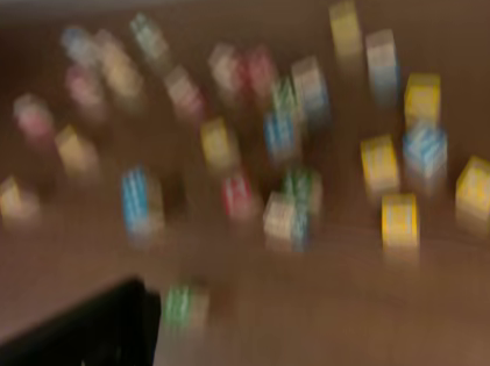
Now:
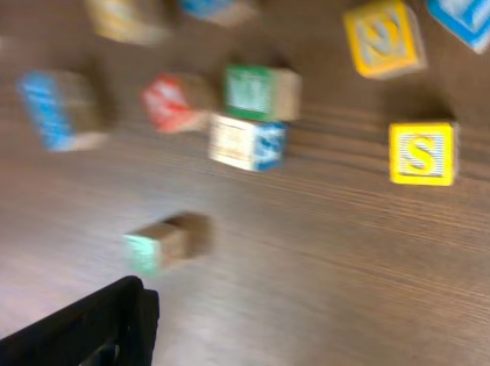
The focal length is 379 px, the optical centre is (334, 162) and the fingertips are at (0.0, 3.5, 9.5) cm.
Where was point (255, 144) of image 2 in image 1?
[294, 222]
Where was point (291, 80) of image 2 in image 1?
[320, 187]
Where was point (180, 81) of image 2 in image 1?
[247, 181]
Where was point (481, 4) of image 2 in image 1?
[429, 149]
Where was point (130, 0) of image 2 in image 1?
[226, 136]
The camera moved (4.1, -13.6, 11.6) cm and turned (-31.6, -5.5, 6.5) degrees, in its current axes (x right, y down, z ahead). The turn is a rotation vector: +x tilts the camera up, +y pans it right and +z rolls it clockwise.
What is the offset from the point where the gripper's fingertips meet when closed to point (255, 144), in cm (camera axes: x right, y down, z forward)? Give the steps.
Match in image 1: (294, 222)
Lens distortion: small
Without the rotation = (294, 222) rotated by (31.6, 5.5, -6.5) degrees = (325, 7)
Disparity in y = 7 − 144 = -137 px
Pixels from centre = 7 − 162 = -155 px
Depth = (focal length × move down − pixels from centre × move ahead) / disparity = (379 × (-13.6) − (-155) × 11.6) / (-137) = (-5154.4 − (-1798)) / (-137) = -3356.4 / (-137) = 24.5 cm
Right of the camera = (x − centre x) × depth / focal length = (255 − 334) × 24.5 / 379 = -5.1 cm
Down from the camera = (y − centre y) × depth / focal length = (144 − 162) × 24.5 / 379 = -1.2 cm
Offset = (right, down, depth) − fingertips = (-5.1, -1.2, 24.5) − (0.0, 3.5, 9.5) = (-5.1, -4.7, 15.0) cm
Between the fingers? no
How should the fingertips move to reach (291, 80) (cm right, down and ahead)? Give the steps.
Match in image 1: (320, 187)
Lens distortion: small
Without the rotation = (320, 187) rotated by (31.6, 5.5, -6.5) degrees = (348, -38)
Disparity in y = -38 − 80 = -118 px
Pixels from centre = -38 − 162 = -200 px
Depth = (focal length × move down − pixels from centre × move ahead) / disparity = (379 × (-13.6) − (-200) × 11.6) / (-118) = (-5154.4 − (-2320)) / (-118) = -2834.4 / (-118) = 24.0 cm
Right of the camera = (x − centre x) × depth / focal length = (291 − 334) × 24.0 / 379 = -2.7 cm
Down from the camera = (y − centre y) × depth / focal length = (80 − 162) × 24.0 / 379 = -5.2 cm
Offset = (right, down, depth) − fingertips = (-2.7, -5.2, 24.0) − (0.0, 3.5, 9.5) = (-2.7, -8.7, 14.5) cm
Between the fingers? no
